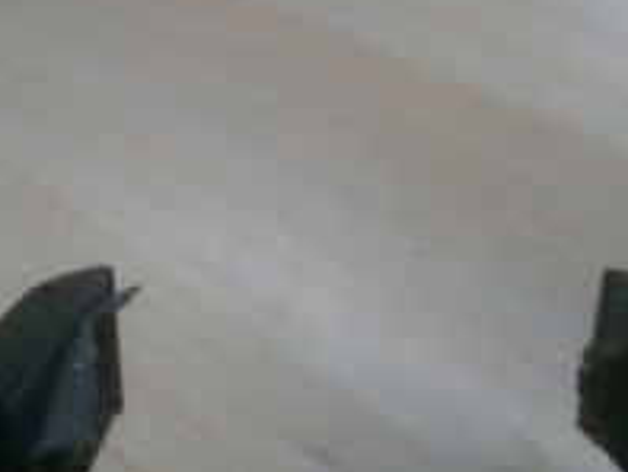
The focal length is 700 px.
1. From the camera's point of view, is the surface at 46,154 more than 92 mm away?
Yes
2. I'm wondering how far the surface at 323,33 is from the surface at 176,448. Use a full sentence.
The direct distance between the surface at 176,448 and the surface at 323,33 works out to 116 mm.
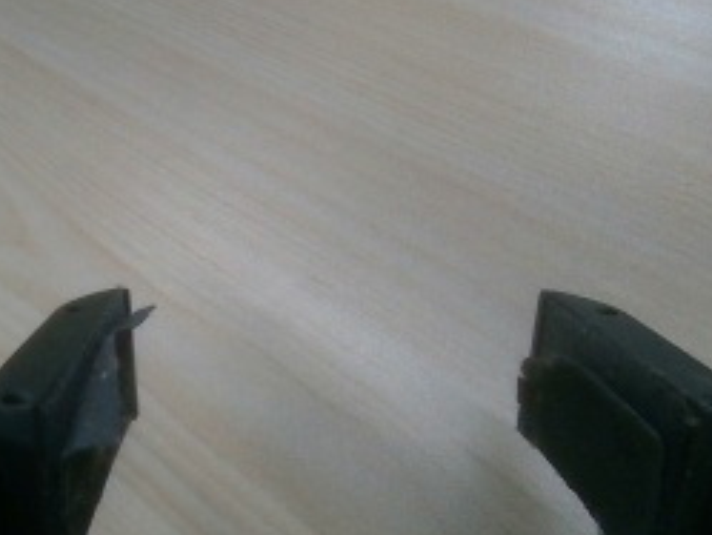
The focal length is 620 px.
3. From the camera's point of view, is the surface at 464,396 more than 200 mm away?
No
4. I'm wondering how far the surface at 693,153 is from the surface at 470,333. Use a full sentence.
The direct distance between the surface at 470,333 and the surface at 693,153 works out to 72 mm.
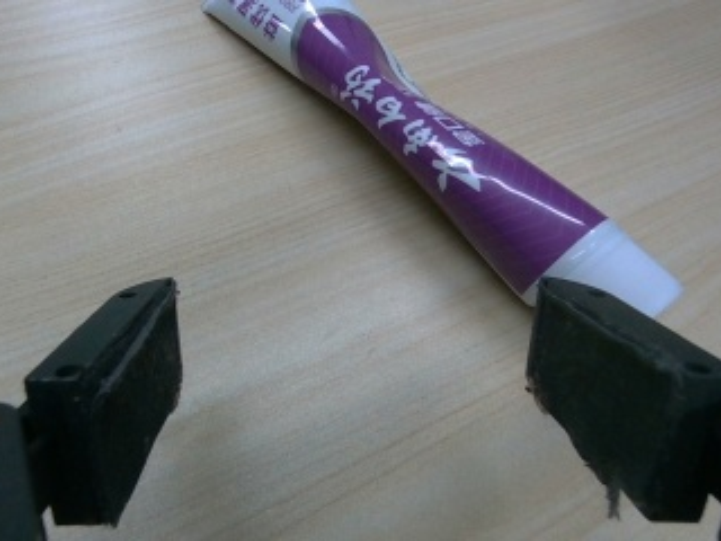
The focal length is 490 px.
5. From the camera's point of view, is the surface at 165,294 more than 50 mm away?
Yes
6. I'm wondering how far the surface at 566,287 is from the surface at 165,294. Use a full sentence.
The direct distance between the surface at 165,294 and the surface at 566,287 works out to 73 mm.
